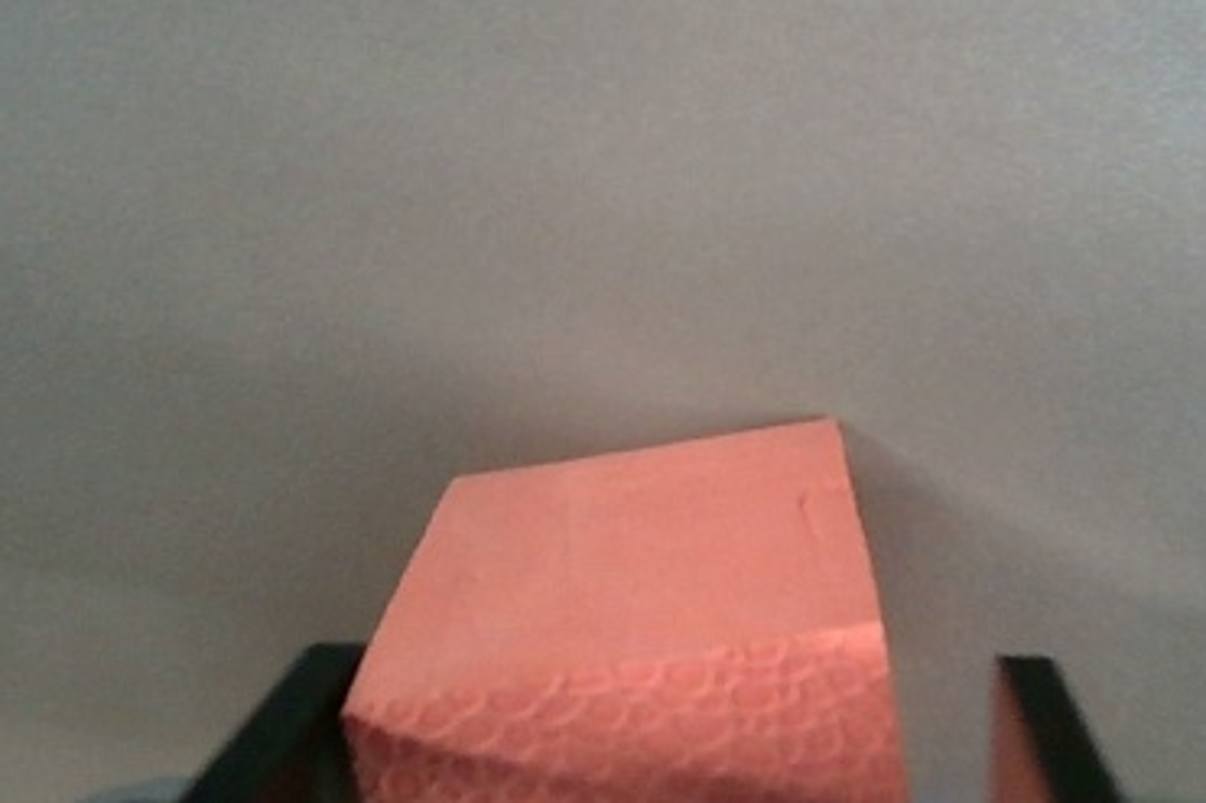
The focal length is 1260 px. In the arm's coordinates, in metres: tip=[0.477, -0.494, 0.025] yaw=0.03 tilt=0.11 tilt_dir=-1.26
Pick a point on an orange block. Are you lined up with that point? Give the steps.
Orange block: pixel (638, 713)
Going straight down, the gripper lands at: (682, 734)
Error right in the image: about -0.002 m
Error up in the image: about 0.022 m
Image right, in the arm's axes = (cos(yaw), sin(yaw)) = (cos(0.03), sin(0.03)) = (1.000, 0.030)
Image up, in the arm's axes = (-sin(yaw), cos(yaw)) = (-0.030, 1.000)
Move = error right * image right + error up * image up = -0.002 * (1.000, 0.030) + 0.022 * (-0.030, 1.000) = (-0.003, 0.022) m
Target = tip + move = (0.477, -0.494) + (-0.003, 0.022) = (0.474, -0.472) m
Length of the move = sqrt((-0.003)^2 + 0.022^2) = 0.022 m
Lined up (within 0.02 m)? 0.022 >= 0.02, so no
